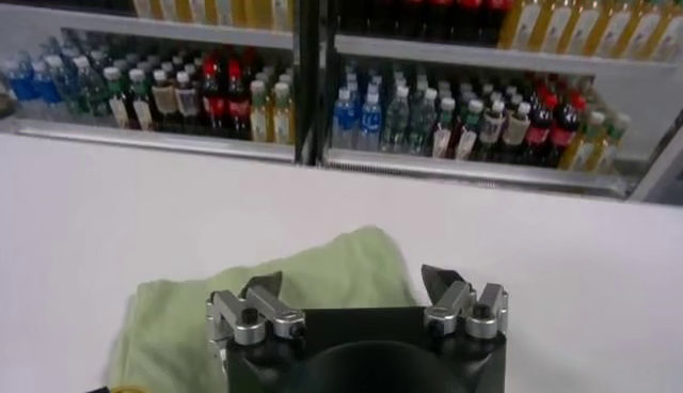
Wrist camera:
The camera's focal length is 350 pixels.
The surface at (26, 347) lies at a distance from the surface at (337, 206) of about 0.197 meters.
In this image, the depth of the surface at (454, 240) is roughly 0.257 meters.
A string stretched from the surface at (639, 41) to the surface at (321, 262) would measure 1.091 meters.
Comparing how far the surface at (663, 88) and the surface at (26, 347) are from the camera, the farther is the surface at (663, 88).
